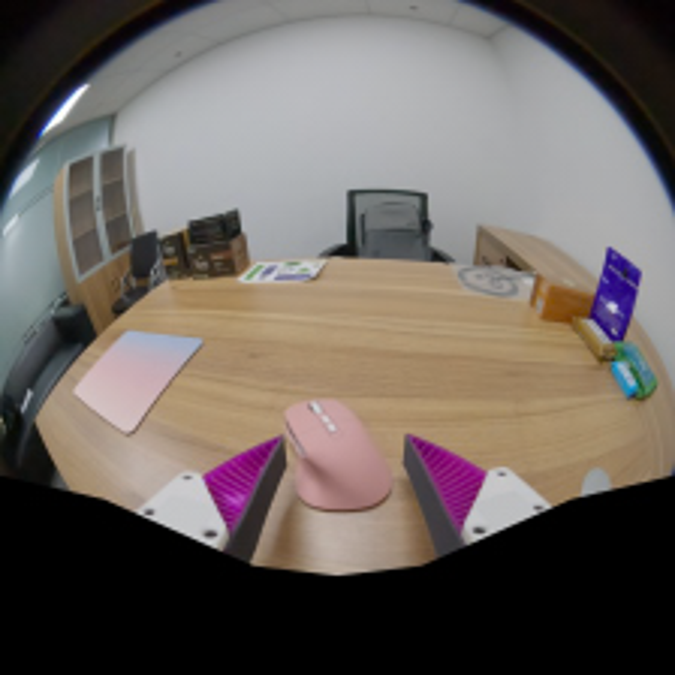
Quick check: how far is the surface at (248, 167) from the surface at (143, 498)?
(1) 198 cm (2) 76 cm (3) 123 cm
1
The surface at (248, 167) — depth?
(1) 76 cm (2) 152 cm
2
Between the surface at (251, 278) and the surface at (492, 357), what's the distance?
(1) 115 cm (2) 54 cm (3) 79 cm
2
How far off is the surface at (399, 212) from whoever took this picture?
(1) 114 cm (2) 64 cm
1
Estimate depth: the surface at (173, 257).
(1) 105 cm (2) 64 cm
2
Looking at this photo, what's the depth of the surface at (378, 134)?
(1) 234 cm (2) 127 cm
2
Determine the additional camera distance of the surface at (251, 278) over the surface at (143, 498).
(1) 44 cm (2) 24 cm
1
